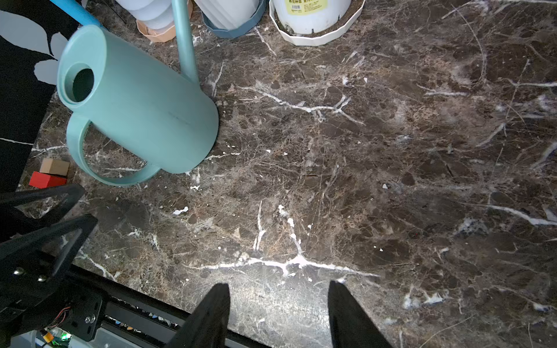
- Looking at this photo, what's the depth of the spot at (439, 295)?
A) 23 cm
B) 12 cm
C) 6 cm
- A
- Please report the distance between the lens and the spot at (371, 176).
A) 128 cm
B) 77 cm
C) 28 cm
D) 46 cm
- C
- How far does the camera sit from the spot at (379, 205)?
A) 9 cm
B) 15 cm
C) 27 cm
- C
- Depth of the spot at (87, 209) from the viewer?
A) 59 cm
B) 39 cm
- B
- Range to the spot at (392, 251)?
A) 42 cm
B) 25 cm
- B
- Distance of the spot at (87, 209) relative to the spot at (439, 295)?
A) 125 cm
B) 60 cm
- B
